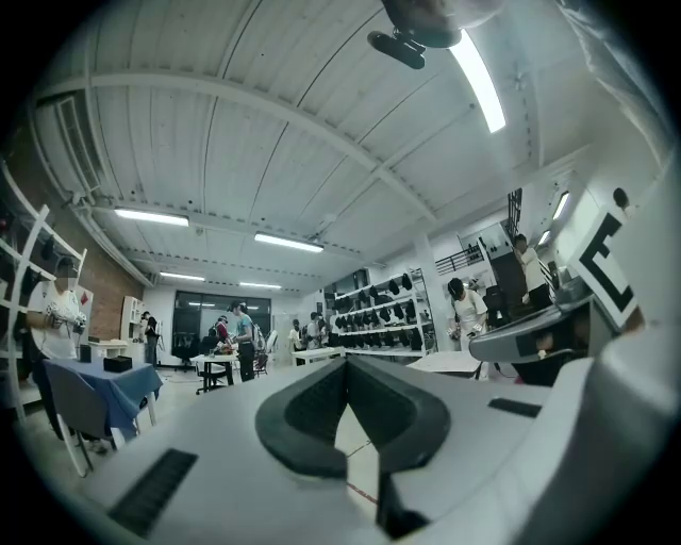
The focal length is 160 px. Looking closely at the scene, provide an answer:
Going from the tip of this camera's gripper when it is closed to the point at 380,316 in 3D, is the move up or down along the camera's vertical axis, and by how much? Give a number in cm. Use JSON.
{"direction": "down", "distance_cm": 67.4}

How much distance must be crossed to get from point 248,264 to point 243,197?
225.8 centimetres

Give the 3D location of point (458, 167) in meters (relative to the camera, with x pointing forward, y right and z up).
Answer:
(1.644, 1.550, 1.429)

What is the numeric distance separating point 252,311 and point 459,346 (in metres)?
4.886

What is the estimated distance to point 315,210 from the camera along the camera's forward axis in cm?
234.2

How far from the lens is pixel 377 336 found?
2681 millimetres

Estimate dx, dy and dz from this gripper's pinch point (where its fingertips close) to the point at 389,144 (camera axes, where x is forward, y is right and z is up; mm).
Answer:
(1305, 501, 1453)

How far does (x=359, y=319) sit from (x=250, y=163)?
9.820 feet

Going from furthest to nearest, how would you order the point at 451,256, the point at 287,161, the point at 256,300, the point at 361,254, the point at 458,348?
1. the point at 451,256
2. the point at 256,300
3. the point at 361,254
4. the point at 458,348
5. the point at 287,161

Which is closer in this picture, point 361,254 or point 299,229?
point 299,229

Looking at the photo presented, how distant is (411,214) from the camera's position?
261.0cm

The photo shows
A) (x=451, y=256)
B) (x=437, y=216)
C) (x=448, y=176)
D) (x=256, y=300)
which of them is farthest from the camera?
(x=451, y=256)

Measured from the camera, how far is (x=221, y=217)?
2084mm

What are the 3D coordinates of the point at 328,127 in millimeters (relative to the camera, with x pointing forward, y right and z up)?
(1146, -131, 1326)

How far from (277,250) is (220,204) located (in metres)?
1.531

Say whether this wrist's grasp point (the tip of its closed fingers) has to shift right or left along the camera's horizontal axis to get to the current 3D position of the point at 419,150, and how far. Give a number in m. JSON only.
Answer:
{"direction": "right", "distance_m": 0.878}

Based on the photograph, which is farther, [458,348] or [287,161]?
[458,348]

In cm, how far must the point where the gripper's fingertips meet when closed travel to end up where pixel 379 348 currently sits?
287.2

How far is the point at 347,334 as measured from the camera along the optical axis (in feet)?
10.551

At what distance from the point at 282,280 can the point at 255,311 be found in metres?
1.184

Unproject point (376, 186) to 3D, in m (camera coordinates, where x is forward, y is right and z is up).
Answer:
(1.998, 0.454, 1.183)

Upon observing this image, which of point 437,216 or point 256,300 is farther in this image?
point 256,300

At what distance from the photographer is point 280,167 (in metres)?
1.578

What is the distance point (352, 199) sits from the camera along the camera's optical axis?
7.070 ft

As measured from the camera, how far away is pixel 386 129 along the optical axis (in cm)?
125.6

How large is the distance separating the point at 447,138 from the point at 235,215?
9.910ft

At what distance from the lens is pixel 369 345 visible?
2.789 meters
